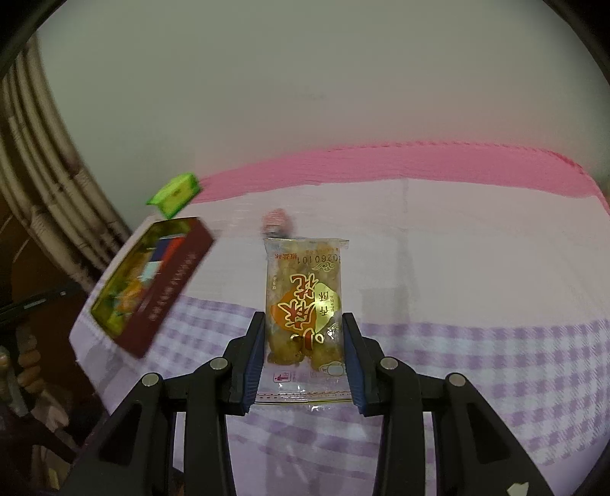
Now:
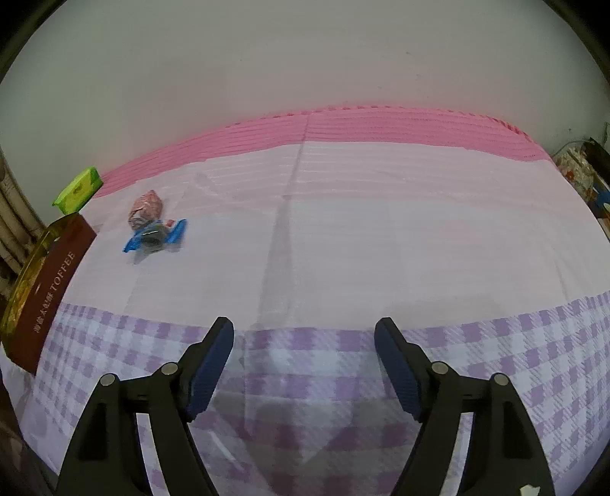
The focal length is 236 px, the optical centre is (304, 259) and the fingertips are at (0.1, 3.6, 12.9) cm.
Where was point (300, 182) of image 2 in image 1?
[408, 216]
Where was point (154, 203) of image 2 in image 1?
[284, 220]
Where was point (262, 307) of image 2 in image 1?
[396, 311]
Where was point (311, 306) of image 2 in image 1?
[429, 311]
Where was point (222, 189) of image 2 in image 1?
[343, 214]
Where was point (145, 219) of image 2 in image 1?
[279, 234]
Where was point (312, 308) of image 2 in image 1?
[427, 313]
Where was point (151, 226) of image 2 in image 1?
[288, 240]
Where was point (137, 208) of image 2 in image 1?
[271, 224]
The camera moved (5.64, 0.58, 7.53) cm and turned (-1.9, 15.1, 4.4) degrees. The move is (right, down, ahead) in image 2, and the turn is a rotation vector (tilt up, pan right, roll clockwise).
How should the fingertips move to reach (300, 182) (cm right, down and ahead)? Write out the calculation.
In image 1: (408, 216)
Lens distortion: too large to triangulate
Estimated depth ≈ 22.3 cm
Right of the camera ≈ -0.3 cm
Down from the camera ≈ -7.5 cm
From the fingertips = (right, down, depth) - fingertips = (-0.3, -7.5, 22.3) - (0.1, 3.6, 12.9) = (-0.4, -11.1, 9.4) cm
Would closing now pinch that exact spot? no
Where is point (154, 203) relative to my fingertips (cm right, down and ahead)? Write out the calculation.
In image 1: (284, 220)
Lens distortion: too large to triangulate
Estimated depth ≈ 22.5 cm
Right of the camera ≈ -17.2 cm
Down from the camera ≈ -6.4 cm
From the fingertips = (right, down, depth) - fingertips = (-17.2, -6.4, 22.5) - (0.1, 3.6, 12.9) = (-17.3, -10.0, 9.6) cm
Would closing now pinch that exact spot? no
